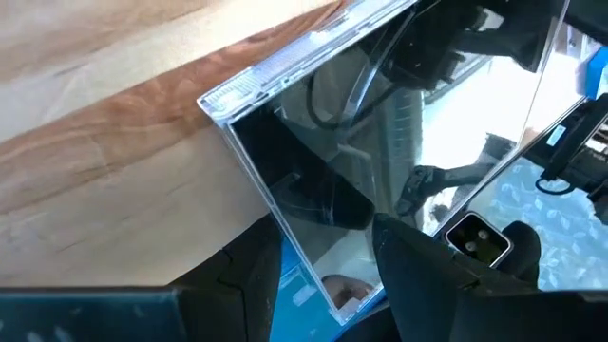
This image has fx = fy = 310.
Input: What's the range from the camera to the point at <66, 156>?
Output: 64 mm
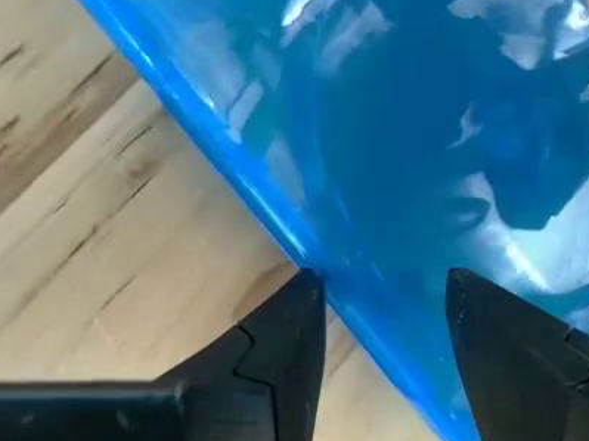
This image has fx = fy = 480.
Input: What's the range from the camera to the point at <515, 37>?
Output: 133 mm
